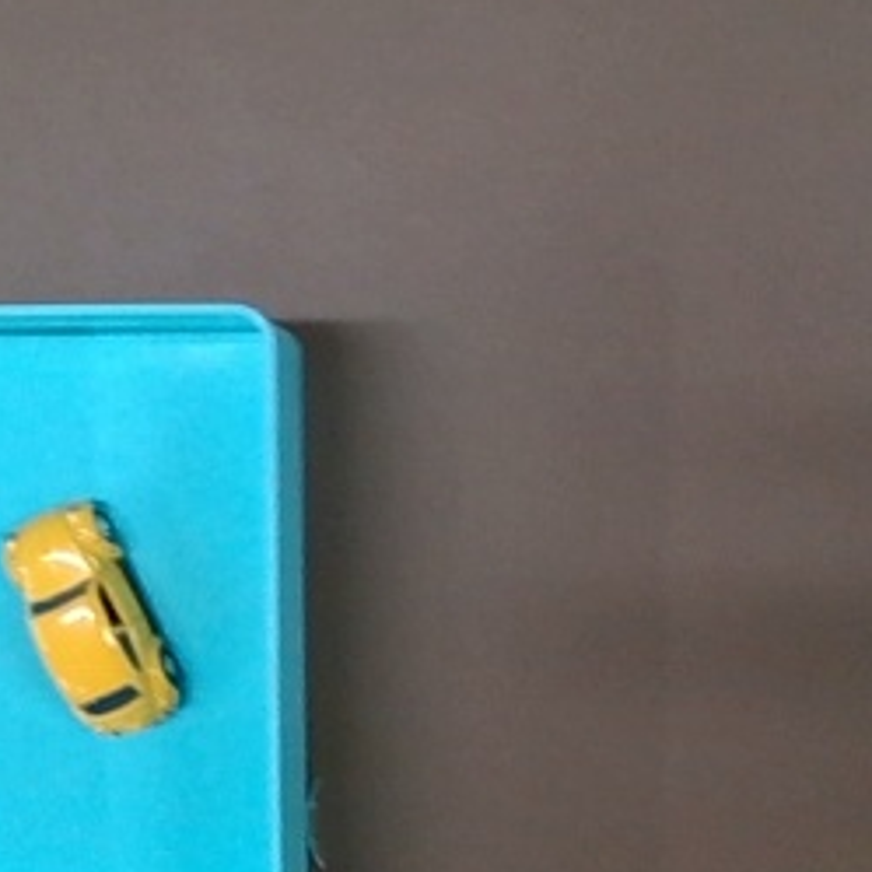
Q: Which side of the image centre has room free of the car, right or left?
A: Right.
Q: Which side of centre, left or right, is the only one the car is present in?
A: Left.
